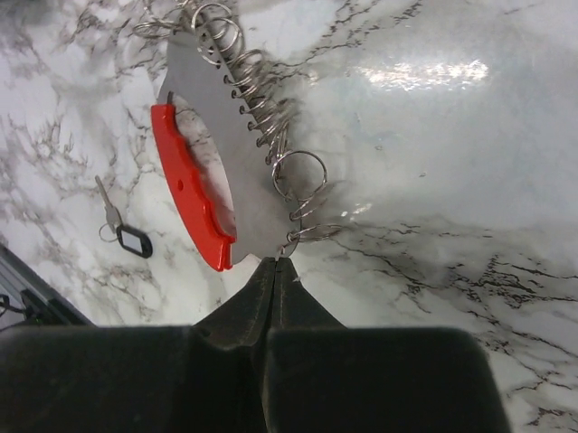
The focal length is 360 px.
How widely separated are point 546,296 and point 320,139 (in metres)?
0.107

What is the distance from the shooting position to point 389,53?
13.5cm

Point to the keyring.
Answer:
(184, 179)

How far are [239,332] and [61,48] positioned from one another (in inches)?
13.25

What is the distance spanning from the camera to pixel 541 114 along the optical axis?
11.1 centimetres

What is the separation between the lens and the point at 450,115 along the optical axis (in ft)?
0.417

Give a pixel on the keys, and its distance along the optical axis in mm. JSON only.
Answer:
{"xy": [122, 230], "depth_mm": 300}

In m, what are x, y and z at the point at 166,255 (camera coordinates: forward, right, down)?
(0.271, -0.093, 0.030)

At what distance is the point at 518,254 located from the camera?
124mm

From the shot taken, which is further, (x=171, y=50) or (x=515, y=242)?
(x=171, y=50)

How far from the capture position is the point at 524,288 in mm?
125

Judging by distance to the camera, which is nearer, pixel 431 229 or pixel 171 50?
pixel 431 229

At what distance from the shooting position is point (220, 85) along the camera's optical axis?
0.614 ft

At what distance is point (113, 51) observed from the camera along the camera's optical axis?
9.92 inches

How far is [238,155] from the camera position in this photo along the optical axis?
18.8 centimetres

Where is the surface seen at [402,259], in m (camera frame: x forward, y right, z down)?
(0.152, 0.049, 0.019)

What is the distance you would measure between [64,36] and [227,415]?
1.139 ft

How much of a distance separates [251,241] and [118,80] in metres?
0.167
